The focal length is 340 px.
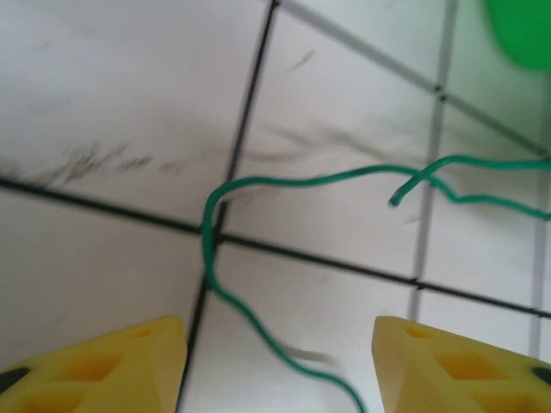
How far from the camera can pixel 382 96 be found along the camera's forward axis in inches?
6.33

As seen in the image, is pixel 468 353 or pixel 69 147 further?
pixel 69 147

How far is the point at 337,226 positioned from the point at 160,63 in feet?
0.30

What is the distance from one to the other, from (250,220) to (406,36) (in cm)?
12.7

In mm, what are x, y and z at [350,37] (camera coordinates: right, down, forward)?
(35, -79, 155)

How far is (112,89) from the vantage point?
4.33 inches

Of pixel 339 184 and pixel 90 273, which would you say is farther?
pixel 339 184

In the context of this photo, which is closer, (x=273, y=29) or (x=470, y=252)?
(x=273, y=29)

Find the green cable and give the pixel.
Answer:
[207, 245]

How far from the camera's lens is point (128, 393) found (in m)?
0.06

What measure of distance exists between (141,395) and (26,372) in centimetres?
2.2

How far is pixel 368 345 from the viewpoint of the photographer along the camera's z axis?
0.475ft

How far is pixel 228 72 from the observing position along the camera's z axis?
0.13 m

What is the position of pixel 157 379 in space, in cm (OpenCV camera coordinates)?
(-2.6, 3.8, 7.6)

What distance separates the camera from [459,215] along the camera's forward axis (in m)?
0.18

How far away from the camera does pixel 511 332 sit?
18.8cm

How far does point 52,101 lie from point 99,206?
3.4cm

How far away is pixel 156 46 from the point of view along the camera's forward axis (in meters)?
0.12
